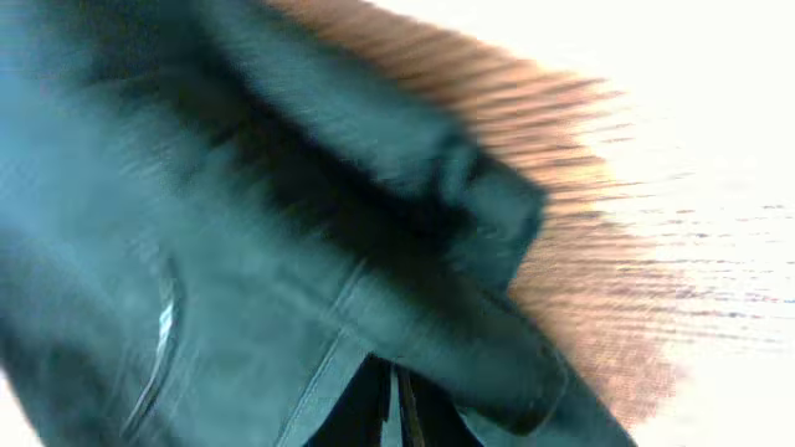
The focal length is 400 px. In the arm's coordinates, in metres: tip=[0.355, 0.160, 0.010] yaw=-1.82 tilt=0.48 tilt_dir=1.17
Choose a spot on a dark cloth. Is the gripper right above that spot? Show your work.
Dark cloth: pixel (268, 229)
Going straight down, the gripper lands at: (422, 331)
Error right in the image ~ -0.044 m
Error up in the image ~ 0.025 m
Image right, in the arm's axes = (cos(yaw), sin(yaw)) = (cos(-1.82), sin(-1.82)) = (-0.247, -0.969)
Image up, in the arm's axes = (-sin(yaw), cos(yaw)) = (0.969, -0.247)
Move = error right * image right + error up * image up = -0.044 * (-0.247, -0.969) + 0.025 * (0.969, -0.247) = (0.035, 0.036) m
Goal = tip + move = (0.355, 0.160) + (0.035, 0.036) = (0.390, 0.196) m
Distance to move = sqrt(0.035**2 + 0.036**2) = 0.050 m
Lined up (within 0.02 m)? 0.050 >= 0.02, so no
